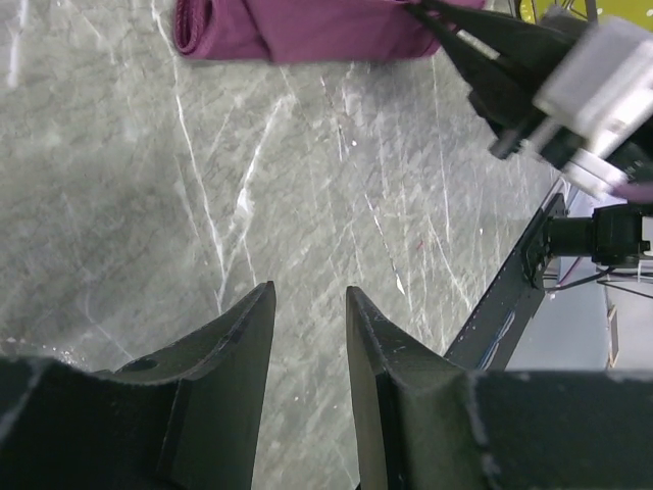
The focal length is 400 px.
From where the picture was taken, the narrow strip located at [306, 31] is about 27 centimetres away.
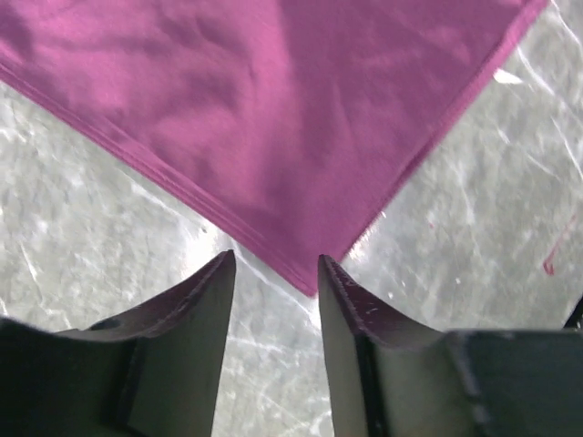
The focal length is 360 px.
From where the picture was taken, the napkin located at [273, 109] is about 21 centimetres away.
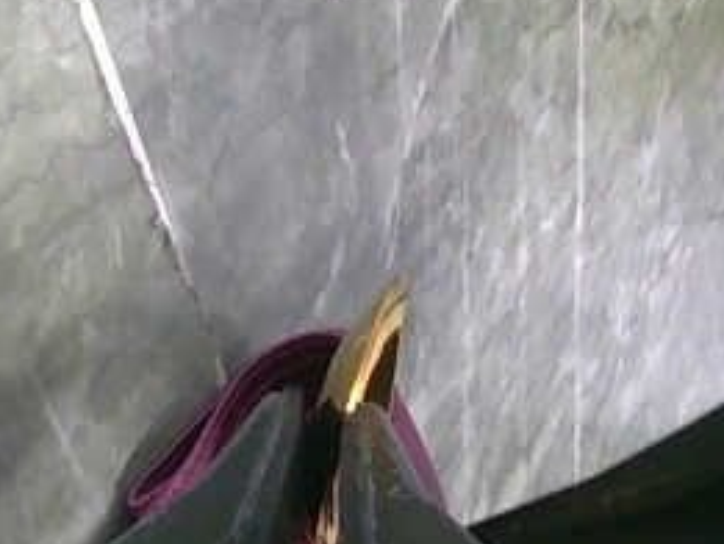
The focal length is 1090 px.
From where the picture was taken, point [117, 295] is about 18 centimetres away.
